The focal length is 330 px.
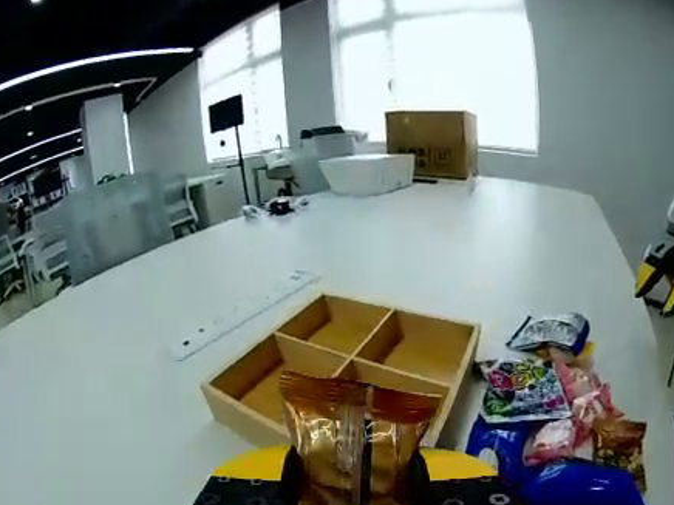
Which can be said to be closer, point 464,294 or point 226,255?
point 464,294

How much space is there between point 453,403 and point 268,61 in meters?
3.755

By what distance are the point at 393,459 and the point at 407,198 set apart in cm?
113.9

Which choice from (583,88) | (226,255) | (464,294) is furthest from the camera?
(583,88)

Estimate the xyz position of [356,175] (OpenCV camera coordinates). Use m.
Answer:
(0.075, -0.311, 1.276)

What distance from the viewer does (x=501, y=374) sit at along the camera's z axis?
26.6 centimetres

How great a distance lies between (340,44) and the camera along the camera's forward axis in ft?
8.388

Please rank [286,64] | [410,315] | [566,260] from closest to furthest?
[410,315] < [566,260] < [286,64]

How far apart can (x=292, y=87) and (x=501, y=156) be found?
6.851 ft

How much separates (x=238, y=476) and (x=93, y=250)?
1223 millimetres

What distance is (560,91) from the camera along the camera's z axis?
5.295 feet

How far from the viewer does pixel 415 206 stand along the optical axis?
1046 millimetres

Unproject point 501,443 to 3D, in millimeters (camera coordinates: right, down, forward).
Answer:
(117, 132, 177)

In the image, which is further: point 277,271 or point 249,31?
point 249,31

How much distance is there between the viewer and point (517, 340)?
33.7 centimetres

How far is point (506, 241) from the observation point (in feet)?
2.212

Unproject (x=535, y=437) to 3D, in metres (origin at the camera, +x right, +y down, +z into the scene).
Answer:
(0.161, 0.144, 0.193)

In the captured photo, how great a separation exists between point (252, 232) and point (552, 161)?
6.688 feet

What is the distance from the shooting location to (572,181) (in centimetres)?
176.9

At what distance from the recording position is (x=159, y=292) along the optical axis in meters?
0.575

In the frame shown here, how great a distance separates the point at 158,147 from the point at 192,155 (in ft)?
3.955

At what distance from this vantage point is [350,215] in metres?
0.966

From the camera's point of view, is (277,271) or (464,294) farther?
(277,271)
